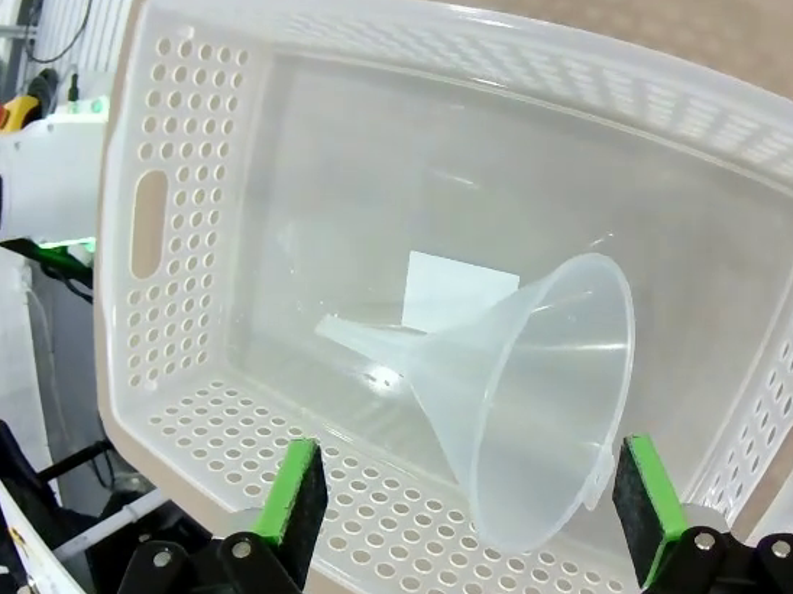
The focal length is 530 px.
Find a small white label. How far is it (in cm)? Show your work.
Pixel: (447, 291)
Endpoints: (452, 325), (465, 263)
Apparent size = sqrt((465 - 452)^2 + (325 - 263)^2) = 63 px
Physical size: about 2.8 cm
Depth = focal length * physical size / apparent size = 530 * 2.8 / 63 = 23.6 cm
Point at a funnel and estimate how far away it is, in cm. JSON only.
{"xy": [518, 388], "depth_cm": 22.6}
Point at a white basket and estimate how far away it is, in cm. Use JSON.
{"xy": [291, 120], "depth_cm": 23.8}
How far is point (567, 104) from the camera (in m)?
0.188
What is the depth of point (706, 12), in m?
0.160
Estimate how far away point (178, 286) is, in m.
0.248
